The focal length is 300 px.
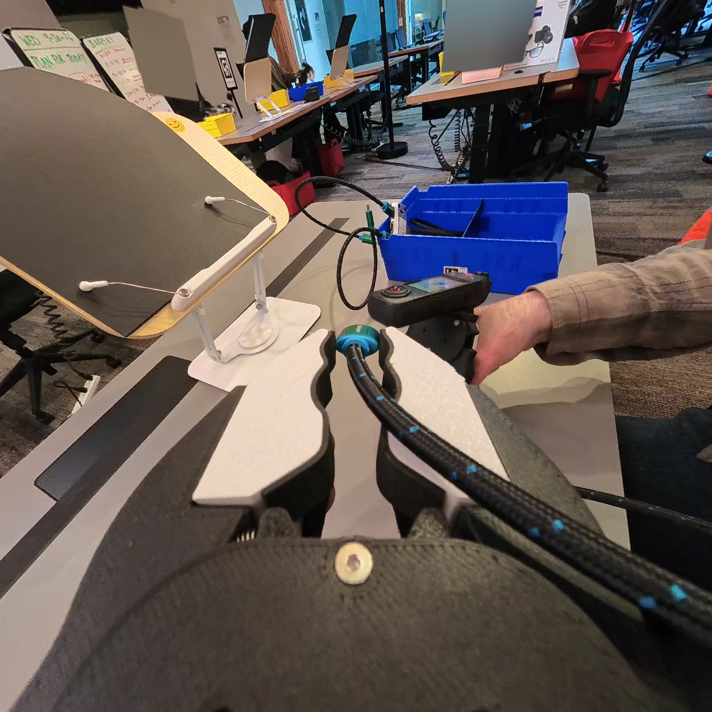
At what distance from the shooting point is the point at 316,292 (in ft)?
2.032

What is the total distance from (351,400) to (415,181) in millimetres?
3031

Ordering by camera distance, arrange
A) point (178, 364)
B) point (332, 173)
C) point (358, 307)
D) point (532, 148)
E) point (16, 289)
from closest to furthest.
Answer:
point (358, 307)
point (178, 364)
point (16, 289)
point (532, 148)
point (332, 173)

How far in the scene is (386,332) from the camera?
0.394 ft

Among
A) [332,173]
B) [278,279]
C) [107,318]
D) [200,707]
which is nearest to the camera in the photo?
[200,707]

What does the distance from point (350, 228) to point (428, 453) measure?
80.7 centimetres

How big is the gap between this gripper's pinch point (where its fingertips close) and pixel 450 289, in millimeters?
150

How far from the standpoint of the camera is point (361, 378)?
0.322ft

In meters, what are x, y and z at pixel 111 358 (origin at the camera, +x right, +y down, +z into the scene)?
(-1.374, 0.011, 1.681)

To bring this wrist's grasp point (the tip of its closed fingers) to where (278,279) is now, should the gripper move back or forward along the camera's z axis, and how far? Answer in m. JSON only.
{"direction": "forward", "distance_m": 0.545}

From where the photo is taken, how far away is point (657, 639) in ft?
0.686

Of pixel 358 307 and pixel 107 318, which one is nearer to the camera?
pixel 107 318

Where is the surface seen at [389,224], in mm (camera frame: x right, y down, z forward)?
(64, -252, 571)

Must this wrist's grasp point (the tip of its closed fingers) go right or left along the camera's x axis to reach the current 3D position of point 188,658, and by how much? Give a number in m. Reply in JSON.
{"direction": "left", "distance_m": 0.023}

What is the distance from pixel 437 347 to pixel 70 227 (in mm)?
418

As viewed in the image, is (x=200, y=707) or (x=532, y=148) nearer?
(x=200, y=707)

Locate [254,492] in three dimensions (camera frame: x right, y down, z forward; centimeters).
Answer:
(-2.1, 2.9, 6.3)

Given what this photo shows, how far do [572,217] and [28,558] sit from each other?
1.033 meters

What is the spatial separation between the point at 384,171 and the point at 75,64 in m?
2.705

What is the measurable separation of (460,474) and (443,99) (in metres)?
2.042

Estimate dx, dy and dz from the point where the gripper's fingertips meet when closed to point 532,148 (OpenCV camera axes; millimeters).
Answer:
(1424, -1665, 2265)

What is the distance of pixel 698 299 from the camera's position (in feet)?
0.870

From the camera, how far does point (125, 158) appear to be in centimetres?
39.4

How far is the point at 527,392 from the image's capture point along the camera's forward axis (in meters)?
0.377

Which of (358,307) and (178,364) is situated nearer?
(358,307)

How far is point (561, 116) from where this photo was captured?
6.157 feet

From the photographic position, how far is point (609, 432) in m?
0.325
